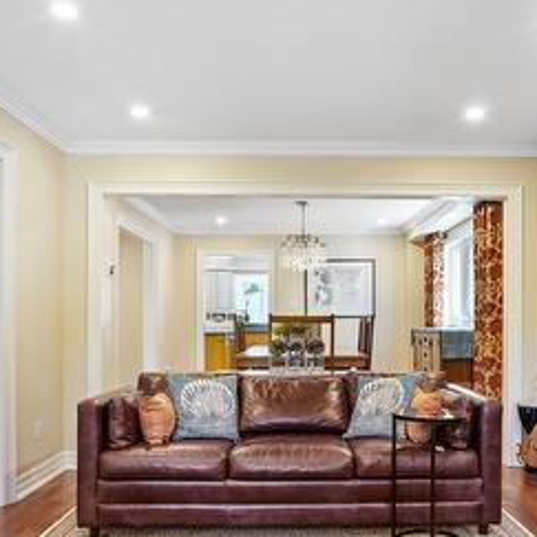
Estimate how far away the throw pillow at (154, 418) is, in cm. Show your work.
Edges: (157, 392), (157, 445)
Real span: about 32.6 cm
Span in the image = 445 - 392 = 53 px
Focal length: about 580 px
Depth = focal length * real span / span in the image = 580 * 32.6 / 53 = 356.8 cm
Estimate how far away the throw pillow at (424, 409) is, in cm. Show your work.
Edges: (437, 390), (417, 444)
Real span: about 34.8 cm
Span in the image = sqrt((437 - 417)^2 + (444 - 390)^2) = 58 px
Depth = focal length * real span / span in the image = 580 * 34.8 / 58 = 348.0 cm
